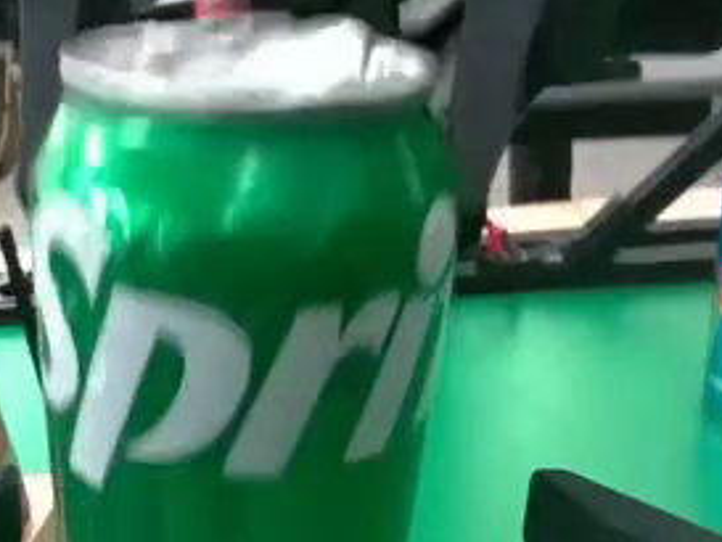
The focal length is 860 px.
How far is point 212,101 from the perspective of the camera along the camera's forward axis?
99 millimetres

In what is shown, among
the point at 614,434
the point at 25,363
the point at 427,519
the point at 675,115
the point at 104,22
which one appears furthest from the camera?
the point at 675,115

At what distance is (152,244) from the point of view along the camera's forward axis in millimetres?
99

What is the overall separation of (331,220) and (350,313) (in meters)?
0.012

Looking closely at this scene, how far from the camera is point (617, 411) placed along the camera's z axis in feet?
1.639

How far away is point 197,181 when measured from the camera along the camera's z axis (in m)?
0.099

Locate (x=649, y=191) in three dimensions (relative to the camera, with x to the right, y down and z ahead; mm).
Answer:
(188, -51, 626)

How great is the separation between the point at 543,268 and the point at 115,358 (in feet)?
1.829

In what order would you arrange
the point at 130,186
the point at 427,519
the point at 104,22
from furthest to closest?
the point at 427,519
the point at 104,22
the point at 130,186

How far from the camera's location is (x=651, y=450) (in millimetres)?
465

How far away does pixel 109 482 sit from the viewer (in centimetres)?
11.2

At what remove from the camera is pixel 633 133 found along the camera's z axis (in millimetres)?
916

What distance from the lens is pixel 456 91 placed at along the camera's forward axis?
0.134 meters

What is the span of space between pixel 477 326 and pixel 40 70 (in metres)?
0.485

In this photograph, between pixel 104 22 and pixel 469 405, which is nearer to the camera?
pixel 104 22

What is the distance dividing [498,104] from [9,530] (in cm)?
9.2

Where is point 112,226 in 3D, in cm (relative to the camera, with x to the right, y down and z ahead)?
(-3.0, -0.6, 10.0)

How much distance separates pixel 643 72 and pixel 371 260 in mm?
874

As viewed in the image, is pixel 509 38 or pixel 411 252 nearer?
pixel 411 252

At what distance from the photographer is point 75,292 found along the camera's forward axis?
105mm

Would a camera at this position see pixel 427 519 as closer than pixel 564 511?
No

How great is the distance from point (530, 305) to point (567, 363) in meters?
0.081

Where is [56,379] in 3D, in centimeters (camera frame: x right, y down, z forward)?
(-4.2, 1.5, 11.4)
